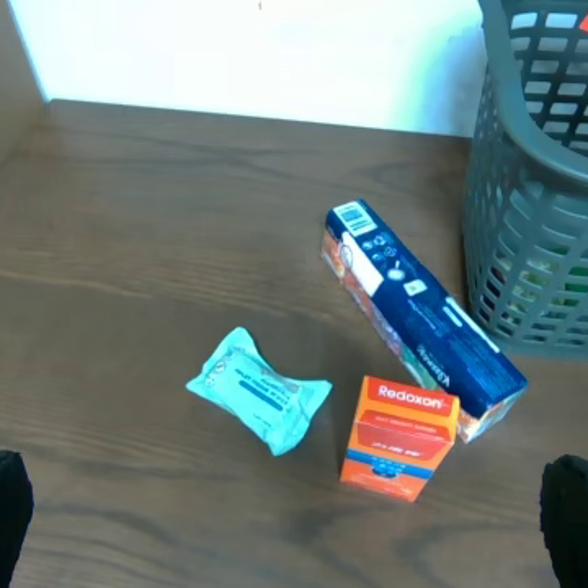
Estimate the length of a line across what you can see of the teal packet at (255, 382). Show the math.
True size ≈ 11.9 cm
Opposite edges: (214, 351), (309, 424)
Apparent size = √((309 − 214)² + (424 − 351)²) = 120 px
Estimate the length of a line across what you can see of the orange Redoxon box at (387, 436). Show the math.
True size ≈ 6.7 cm
Opposite edges: (352, 428), (447, 451)
Apparent size = √((447 − 352)² + (451 − 428)²) = 98 px
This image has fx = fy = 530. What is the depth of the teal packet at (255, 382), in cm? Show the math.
Distance from the camera = focal length × true size / apparent size = 530 × 11.9 / 120 = 52.6 cm
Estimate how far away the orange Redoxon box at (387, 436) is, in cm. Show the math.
Distance from the camera = focal length × true size / apparent size = 530 × 6.7 / 98 = 36.2 cm
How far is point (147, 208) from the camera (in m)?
0.694
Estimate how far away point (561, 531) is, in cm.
8.8
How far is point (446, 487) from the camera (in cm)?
47.6
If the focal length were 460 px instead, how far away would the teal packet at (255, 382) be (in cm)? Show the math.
Distance from the camera = focal length × true size / apparent size = 460 × 11.9 / 120 = 45.6 cm
